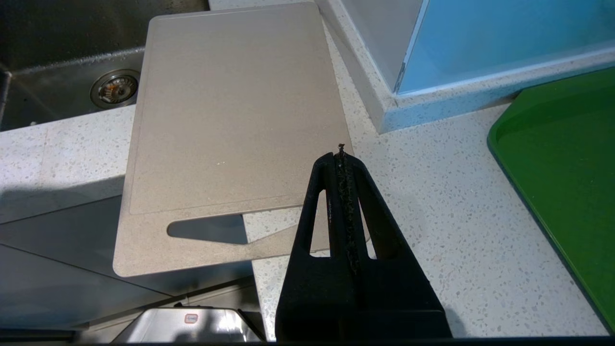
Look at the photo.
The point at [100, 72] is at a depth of 69.5 centimetres.
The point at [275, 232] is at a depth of 30.1 centimetres.
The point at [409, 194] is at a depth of 31.2 centimetres.
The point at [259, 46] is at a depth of 41.4 centimetres.
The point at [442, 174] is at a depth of 32.1 centimetres.
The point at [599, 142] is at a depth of 33.4 centimetres.
